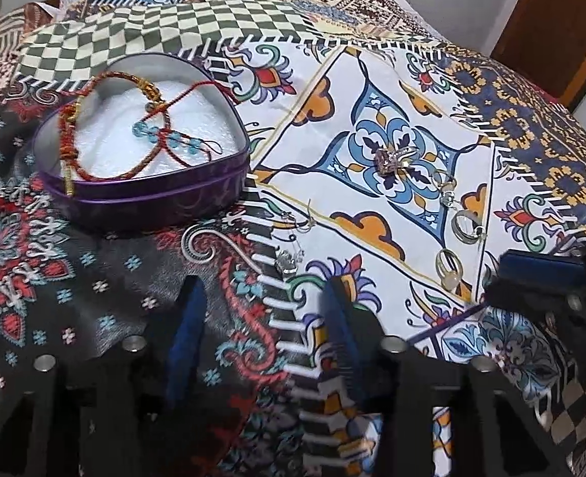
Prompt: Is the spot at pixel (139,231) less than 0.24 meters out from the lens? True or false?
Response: True

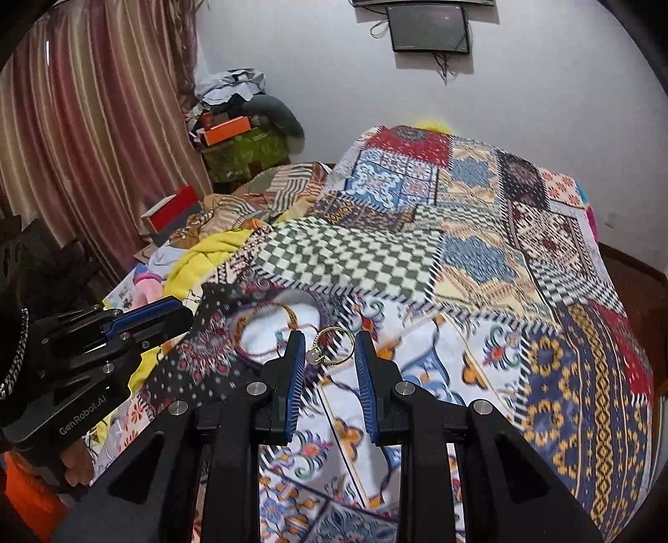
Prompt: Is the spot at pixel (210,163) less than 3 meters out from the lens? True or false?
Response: True

